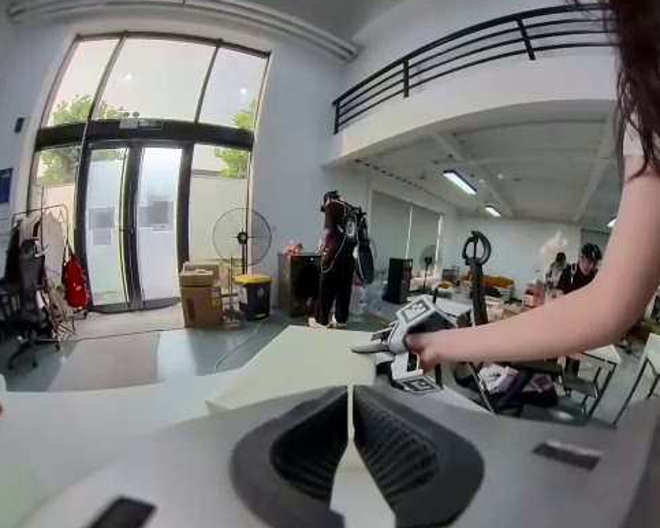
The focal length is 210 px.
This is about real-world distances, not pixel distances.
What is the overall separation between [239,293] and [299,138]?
2.593 meters

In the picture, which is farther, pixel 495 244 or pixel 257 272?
pixel 495 244

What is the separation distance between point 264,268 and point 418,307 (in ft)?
9.785

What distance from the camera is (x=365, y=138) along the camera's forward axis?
2.570m

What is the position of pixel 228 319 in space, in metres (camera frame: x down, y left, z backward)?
(0.668, 1.268, -2.377)

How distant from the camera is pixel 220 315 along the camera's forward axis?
2294 millimetres

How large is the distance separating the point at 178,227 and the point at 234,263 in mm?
970

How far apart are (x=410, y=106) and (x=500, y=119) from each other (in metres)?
0.983

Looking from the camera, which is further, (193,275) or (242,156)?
(242,156)

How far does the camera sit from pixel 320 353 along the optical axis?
0.403 m

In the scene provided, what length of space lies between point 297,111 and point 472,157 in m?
2.864

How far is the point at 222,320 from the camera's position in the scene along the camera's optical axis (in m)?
2.307

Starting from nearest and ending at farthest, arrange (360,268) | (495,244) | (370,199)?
(360,268), (370,199), (495,244)

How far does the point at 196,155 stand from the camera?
8.637 feet

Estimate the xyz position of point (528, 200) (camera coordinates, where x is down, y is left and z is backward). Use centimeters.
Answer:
(-162.1, -455.2, -350.7)

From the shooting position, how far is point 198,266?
2447 mm

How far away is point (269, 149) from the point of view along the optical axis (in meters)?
2.943

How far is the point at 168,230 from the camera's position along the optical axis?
2.562m

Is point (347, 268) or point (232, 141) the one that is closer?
point (347, 268)

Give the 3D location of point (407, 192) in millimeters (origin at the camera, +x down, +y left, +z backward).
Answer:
(-1764, -1847, -4654)

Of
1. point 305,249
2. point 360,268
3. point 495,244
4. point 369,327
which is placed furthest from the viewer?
point 495,244

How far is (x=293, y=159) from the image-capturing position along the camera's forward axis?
315.1 centimetres

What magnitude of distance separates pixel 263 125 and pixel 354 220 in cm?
222.5
